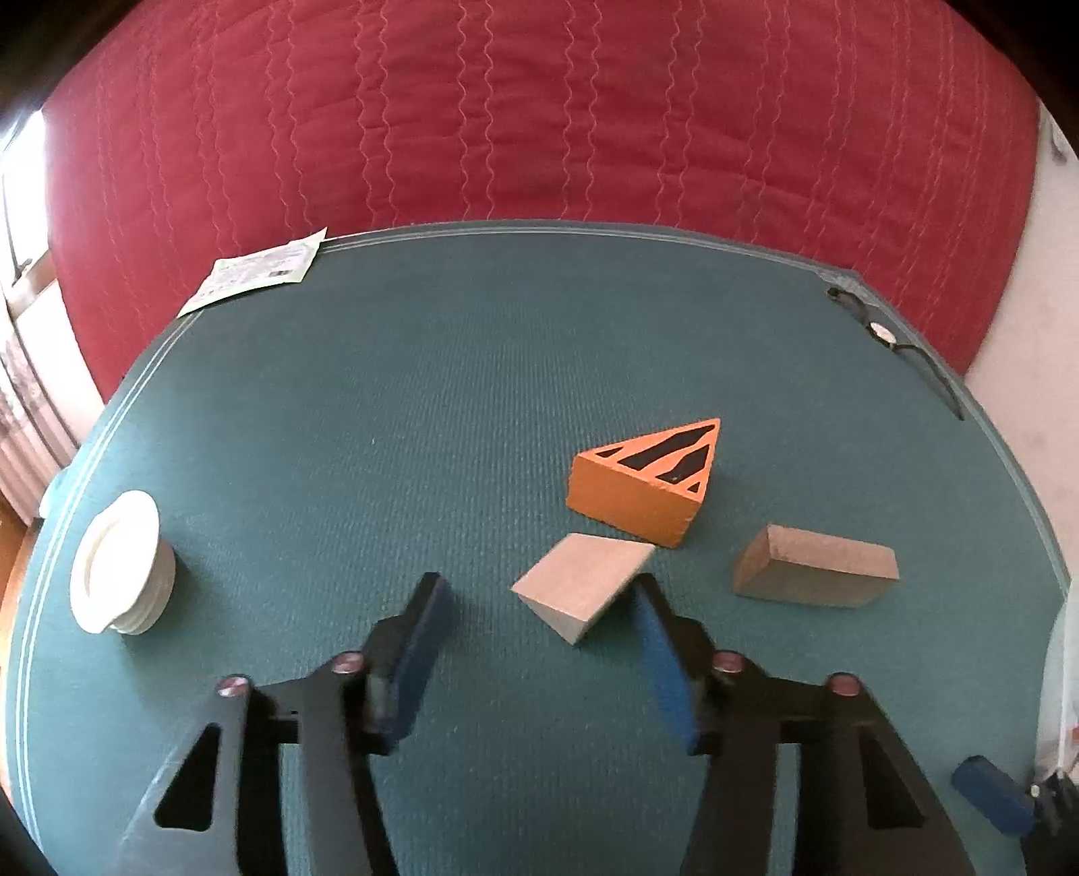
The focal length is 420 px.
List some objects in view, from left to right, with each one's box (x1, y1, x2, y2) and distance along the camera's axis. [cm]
1. wooden triangular block: [512, 533, 655, 644]; 11.2 cm
2. orange triangular block: [567, 418, 720, 548]; 12.1 cm
3. wooden rectangular block: [734, 524, 899, 608]; 10.8 cm

